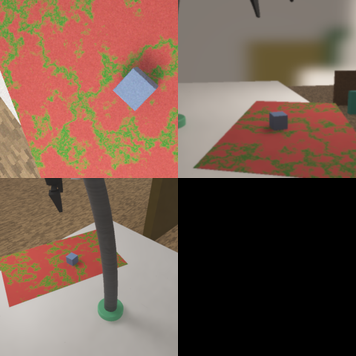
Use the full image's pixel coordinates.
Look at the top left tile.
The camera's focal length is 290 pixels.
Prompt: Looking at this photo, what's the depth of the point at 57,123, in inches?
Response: about 17.0 in

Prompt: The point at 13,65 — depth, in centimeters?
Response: about 44.3 cm

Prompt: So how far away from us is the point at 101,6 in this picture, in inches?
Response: about 15.4 in

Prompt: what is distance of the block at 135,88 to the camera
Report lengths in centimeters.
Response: about 35.3 cm

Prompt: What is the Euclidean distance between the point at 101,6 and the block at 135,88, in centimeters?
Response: about 12.3 cm

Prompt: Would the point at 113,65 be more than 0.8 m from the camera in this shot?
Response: no

